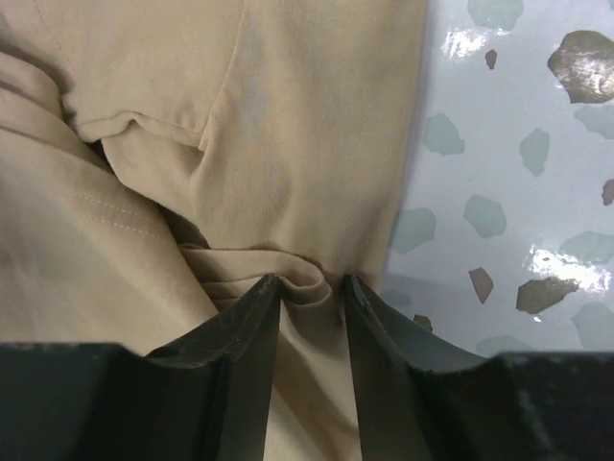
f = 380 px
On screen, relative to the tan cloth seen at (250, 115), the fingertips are lower.
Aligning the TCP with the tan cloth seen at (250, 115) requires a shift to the left.
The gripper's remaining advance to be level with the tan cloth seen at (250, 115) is 29 mm.
